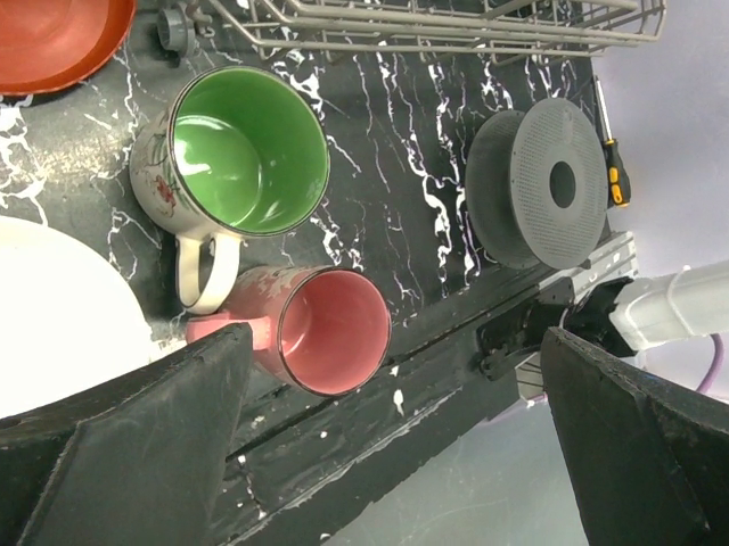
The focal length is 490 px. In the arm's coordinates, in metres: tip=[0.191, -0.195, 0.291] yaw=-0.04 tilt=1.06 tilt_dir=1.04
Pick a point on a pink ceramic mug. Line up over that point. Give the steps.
Pink ceramic mug: pixel (312, 309)
Where the gripper would land: (153, 301)
Offset right in the image ≈ 0.114 m
Offset up in the image ≈ -0.009 m
Image right, in the arm's axes = (cos(yaw), sin(yaw)) = (cos(-0.04), sin(-0.04)) = (0.999, -0.040)
Image up, in the arm's axes = (-sin(yaw), cos(yaw)) = (0.040, 0.999)
Move = offset right × image right + offset up × image up = 0.114 × (0.999, -0.040) + (-0.009) × (0.040, 0.999) = (0.114, -0.014) m
Goal = tip + move = (0.191, -0.195) + (0.114, -0.014) = (0.305, -0.209) m
Distance to move = √(0.114² + (-0.014)²) = 0.115 m
Lined up before the move (within 0.02 m)? 0.115 ≥ 0.02, so no
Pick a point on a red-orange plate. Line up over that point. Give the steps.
Red-orange plate: pixel (19, 46)
Where the gripper would land: (153, 301)
Offset right in the image ≈ -0.081 m
Offset up in the image ≈ 0.163 m
Image right, in the arm's axes = (cos(yaw), sin(yaw)) = (cos(-0.04), sin(-0.04)) = (0.999, -0.040)
Image up, in the arm's axes = (-sin(yaw), cos(yaw)) = (0.040, 0.999)
Move = offset right × image right + offset up × image up = -0.081 × (0.999, -0.040) + 0.163 × (0.040, 0.999) = (-0.074, 0.166) m
Goal = tip + move = (0.191, -0.195) + (-0.074, 0.166) = (0.117, -0.029) m
Distance to move = √((-0.074)² + 0.166²) = 0.182 m
Lined up before the move (within 0.02 m)? 0.182 ≥ 0.02, so no
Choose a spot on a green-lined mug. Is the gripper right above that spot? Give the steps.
Green-lined mug: pixel (228, 158)
Where the gripper would land: (153, 301)
Offset right in the image ≈ 0.047 m
Offset up in the image ≈ 0.109 m
Image right, in the arm's axes = (cos(yaw), sin(yaw)) = (cos(-0.04), sin(-0.04)) = (0.999, -0.040)
Image up, in the arm's axes = (-sin(yaw), cos(yaw)) = (0.040, 0.999)
Move = offset right × image right + offset up × image up = 0.047 × (0.999, -0.040) + 0.109 × (0.040, 0.999) = (0.051, 0.107) m
Goal = tip + move = (0.191, -0.195) + (0.051, 0.107) = (0.242, -0.088) m
Distance to move = √(0.051² + 0.107²) = 0.119 m
Lined up (within 0.02 m)? 0.119 ≥ 0.02, so no
